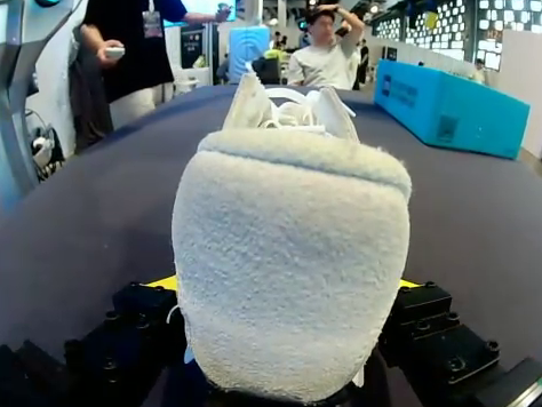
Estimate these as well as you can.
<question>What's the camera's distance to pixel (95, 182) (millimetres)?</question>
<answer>260 mm.</answer>
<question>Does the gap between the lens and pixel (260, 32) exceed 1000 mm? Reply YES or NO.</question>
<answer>YES</answer>
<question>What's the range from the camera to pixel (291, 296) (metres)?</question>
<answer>About 0.055 m from the camera.</answer>
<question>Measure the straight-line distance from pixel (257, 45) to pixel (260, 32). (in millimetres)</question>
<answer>Roughly 174 mm.</answer>
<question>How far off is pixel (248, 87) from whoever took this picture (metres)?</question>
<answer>I'd say 0.112 m.</answer>
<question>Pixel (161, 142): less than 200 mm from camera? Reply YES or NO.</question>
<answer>NO</answer>
